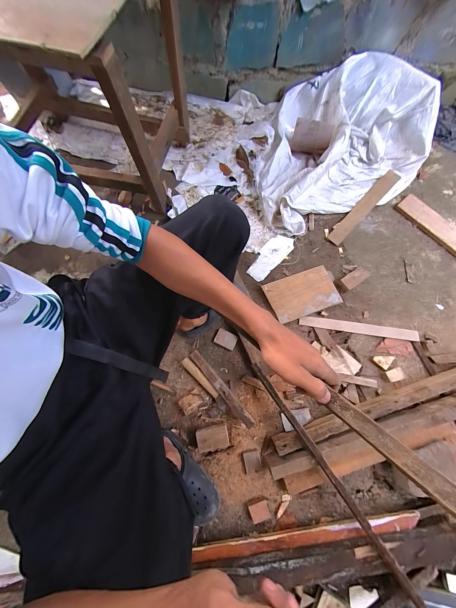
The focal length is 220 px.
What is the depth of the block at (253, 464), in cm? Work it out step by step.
Edge pixels: (250, 450), (255, 473)
Actual span: about 7.3 cm
Apparent span = sqrt((255 - 250)^2 + (473 - 450)^2) = 24 px
Depth = focal length * actual span / apparent span = 220 * 7.3 / 24 = 66.9 cm
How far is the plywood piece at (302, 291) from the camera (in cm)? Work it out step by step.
Edge pixels: (270, 305), (333, 282)
Actual span: about 26.5 cm
Apparent span = sqrt((333 - 270)^2 + (305 - 282)^2) = 67 px
Depth = focal length * actual span / apparent span = 220 * 26.5 / 67 = 87.0 cm
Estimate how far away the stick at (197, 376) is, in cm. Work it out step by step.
Edge pixels: (183, 359), (217, 397)
Actual span: about 17.8 cm
Apparent span = sqrt((217 - 183)^2 + (397 - 359)^2) = 51 px
Depth = focal length * actual span / apparent span = 220 * 17.8 / 51 = 76.8 cm
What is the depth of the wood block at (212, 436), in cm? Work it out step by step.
Edge pixels: (196, 442), (228, 436)
Actual span: about 10.5 cm
Apparent span = sqrt((228 - 196)^2 + (442 - 436)^2) = 33 px
Depth = focal length * actual span / apparent span = 220 * 10.5 / 33 = 70.0 cm
